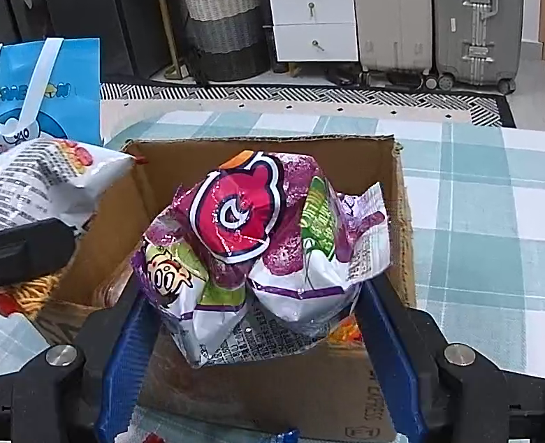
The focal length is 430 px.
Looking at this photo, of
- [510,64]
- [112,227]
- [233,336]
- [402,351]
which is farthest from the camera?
[510,64]

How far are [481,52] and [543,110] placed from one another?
0.389 metres

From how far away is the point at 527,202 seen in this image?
410mm

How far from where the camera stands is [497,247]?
0.372 metres

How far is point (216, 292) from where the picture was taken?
0.322ft

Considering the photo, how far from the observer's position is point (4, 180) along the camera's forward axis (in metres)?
0.164

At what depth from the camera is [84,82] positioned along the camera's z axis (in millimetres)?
620

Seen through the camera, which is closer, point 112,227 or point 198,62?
point 112,227

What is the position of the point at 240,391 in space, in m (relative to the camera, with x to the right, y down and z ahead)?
(-0.017, 0.096, 0.228)

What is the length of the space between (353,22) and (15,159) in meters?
1.992

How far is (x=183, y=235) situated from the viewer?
3.96 inches

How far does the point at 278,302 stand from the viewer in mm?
94

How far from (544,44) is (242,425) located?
8.377 feet

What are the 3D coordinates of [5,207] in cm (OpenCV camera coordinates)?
(-11.3, -0.3, 15.8)

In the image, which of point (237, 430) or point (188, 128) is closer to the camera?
point (237, 430)

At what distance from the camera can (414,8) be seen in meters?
1.687

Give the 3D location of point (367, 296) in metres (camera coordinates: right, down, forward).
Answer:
(0.024, 0.019, 0.105)

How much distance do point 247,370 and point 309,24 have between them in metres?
2.030

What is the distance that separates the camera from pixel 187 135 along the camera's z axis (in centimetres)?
64.4

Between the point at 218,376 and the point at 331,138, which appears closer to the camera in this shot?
the point at 218,376

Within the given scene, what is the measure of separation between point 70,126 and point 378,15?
1.613 metres

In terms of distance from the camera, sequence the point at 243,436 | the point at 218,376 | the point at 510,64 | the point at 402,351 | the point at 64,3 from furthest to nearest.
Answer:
the point at 64,3 → the point at 510,64 → the point at 243,436 → the point at 218,376 → the point at 402,351

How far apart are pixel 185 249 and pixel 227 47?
7.250ft
